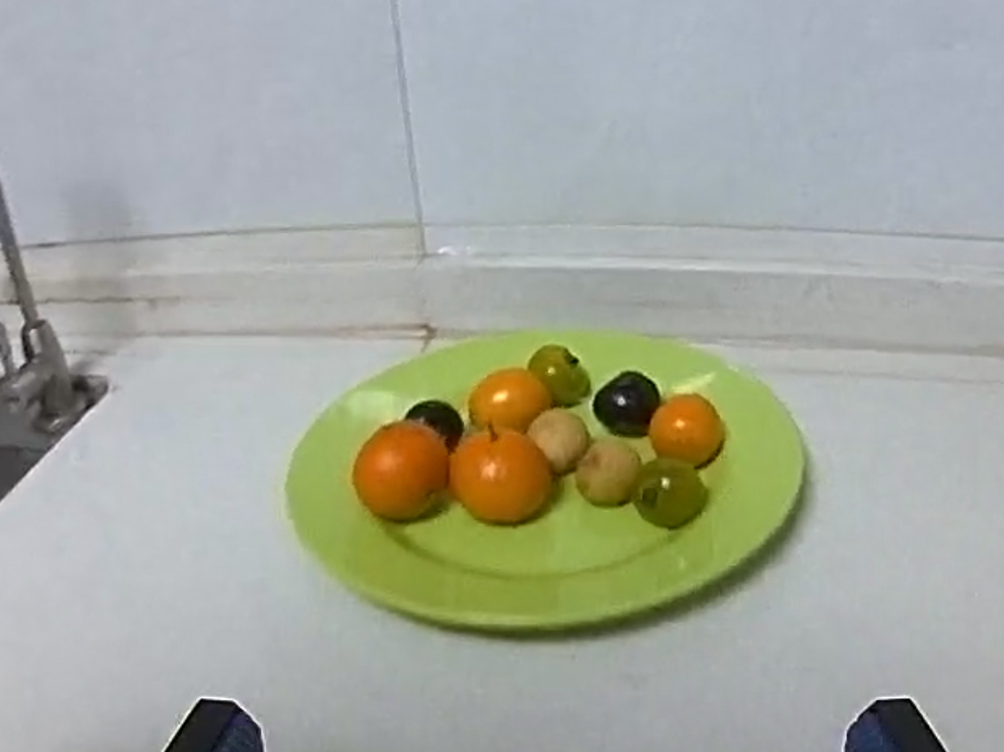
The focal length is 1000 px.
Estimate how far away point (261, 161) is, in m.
0.551
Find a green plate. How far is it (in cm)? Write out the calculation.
Pixel: (579, 566)
Edge pixels: (285, 491), (802, 472)
Span in pixels = sqrt((802 - 285)^2 + (491 - 472)^2) = 517 px
True span ≈ 21.6 cm
Depth = focal length * true span / span in pixels = 1000 * 21.6 / 517 = 41.8 cm
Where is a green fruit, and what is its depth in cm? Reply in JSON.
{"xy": [669, 491], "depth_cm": 38.6}
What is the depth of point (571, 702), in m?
0.328
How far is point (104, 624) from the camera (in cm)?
37.4
